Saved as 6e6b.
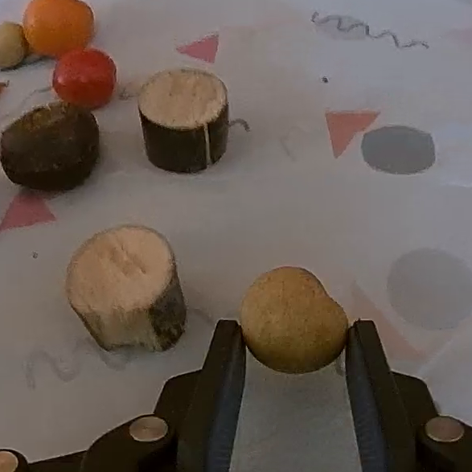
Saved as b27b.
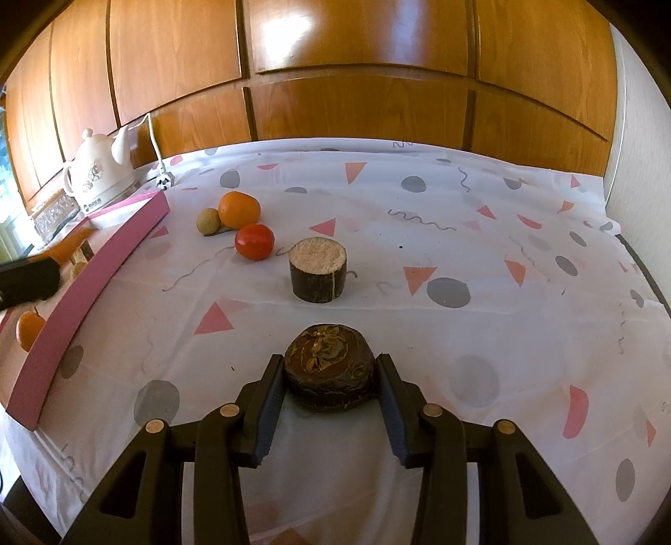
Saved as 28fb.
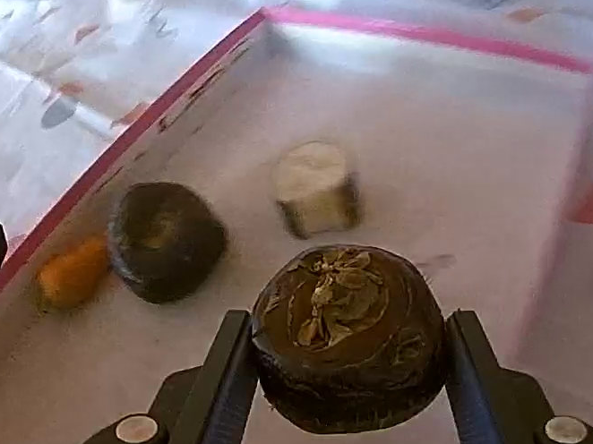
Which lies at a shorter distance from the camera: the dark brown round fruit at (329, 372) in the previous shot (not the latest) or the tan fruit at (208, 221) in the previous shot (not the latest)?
The dark brown round fruit.
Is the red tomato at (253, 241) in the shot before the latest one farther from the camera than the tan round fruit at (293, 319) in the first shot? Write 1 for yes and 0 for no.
1
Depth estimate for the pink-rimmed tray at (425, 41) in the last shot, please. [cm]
Roughly 26.2 cm.
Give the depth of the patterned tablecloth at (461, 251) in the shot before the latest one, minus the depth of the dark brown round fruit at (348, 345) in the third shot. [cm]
8.9 cm.
